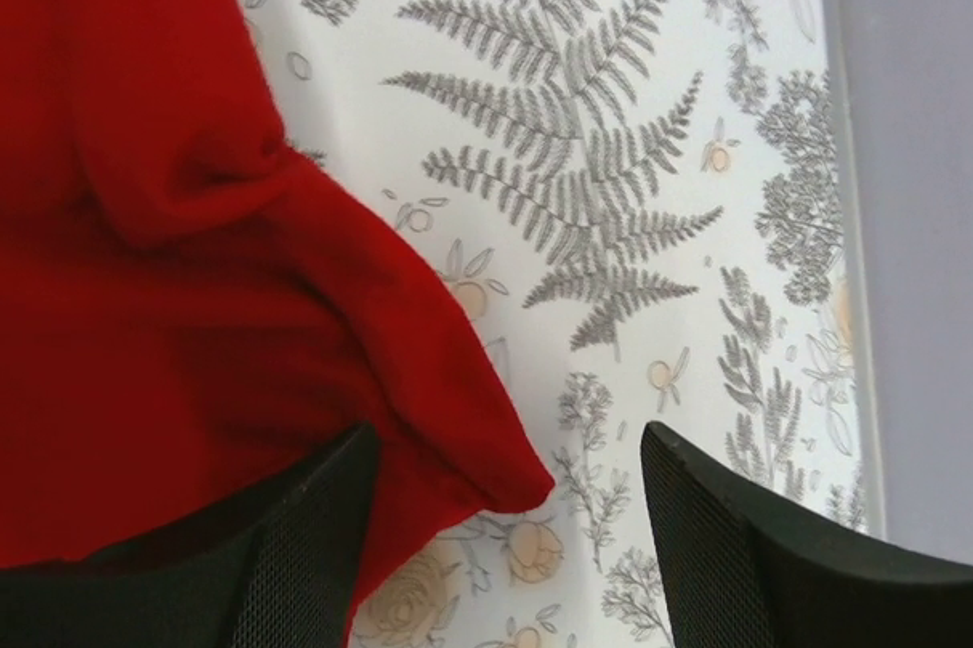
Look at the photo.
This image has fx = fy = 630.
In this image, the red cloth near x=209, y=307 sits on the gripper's left.
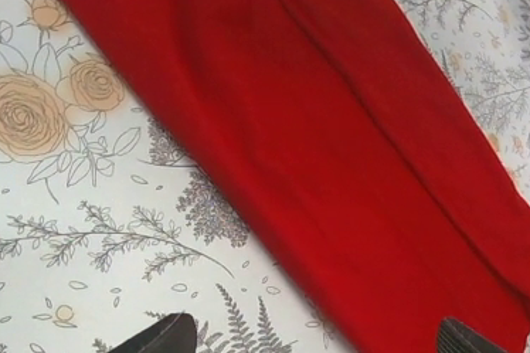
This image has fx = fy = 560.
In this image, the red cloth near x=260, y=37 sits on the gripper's left.
